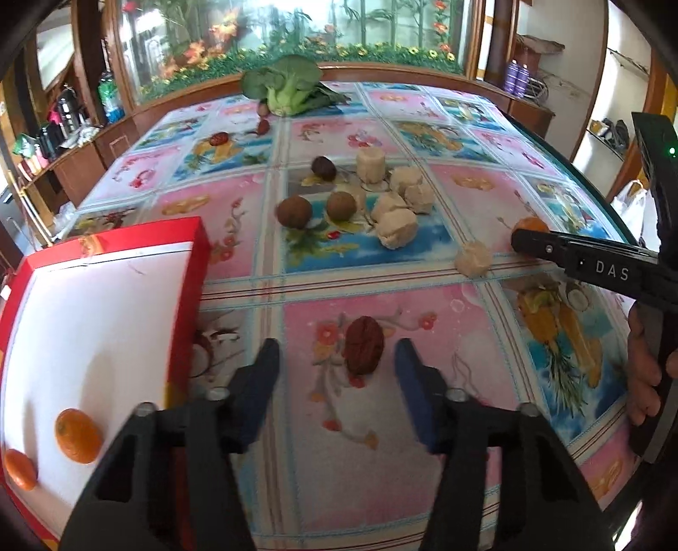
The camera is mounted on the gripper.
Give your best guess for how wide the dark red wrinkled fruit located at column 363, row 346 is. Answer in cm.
About 1.9 cm
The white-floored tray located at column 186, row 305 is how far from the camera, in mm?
About 126 mm
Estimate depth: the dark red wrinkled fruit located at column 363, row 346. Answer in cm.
About 12.1 cm
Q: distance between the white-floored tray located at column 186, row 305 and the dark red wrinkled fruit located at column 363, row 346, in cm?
About 9.7 cm
